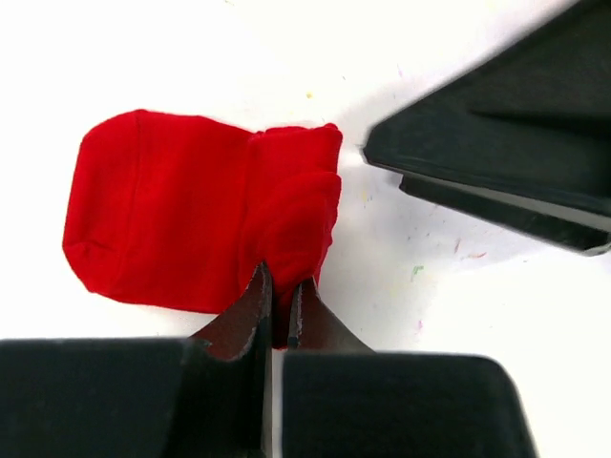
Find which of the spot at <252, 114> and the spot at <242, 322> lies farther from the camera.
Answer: spot at <252, 114>
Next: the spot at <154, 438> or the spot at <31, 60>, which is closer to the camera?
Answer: spot at <154, 438>
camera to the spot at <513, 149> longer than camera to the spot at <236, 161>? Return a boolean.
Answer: False
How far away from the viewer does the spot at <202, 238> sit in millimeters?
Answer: 154
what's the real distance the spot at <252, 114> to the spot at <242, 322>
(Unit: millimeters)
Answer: 115
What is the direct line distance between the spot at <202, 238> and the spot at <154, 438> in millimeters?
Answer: 128
